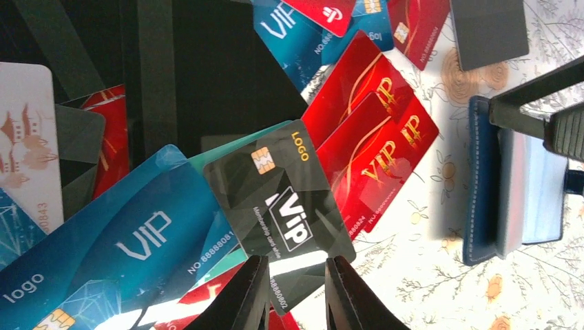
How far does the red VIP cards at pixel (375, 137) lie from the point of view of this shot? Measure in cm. The camera is 17.1 centimetres from the red VIP cards at pixel (375, 137).
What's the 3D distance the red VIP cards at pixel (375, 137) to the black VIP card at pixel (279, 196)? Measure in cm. approx 6.7 centimetres
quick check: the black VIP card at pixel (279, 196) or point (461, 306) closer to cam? The black VIP card at pixel (279, 196), I think.
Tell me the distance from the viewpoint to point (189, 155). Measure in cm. Depth: 12.7 centimetres.
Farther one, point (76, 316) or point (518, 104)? It's point (518, 104).
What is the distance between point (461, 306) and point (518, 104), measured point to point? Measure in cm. I get 14.6 centimetres.
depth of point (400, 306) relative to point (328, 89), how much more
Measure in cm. 3.2 centimetres farther.
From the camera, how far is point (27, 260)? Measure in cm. 10.5 centimetres, roughly.
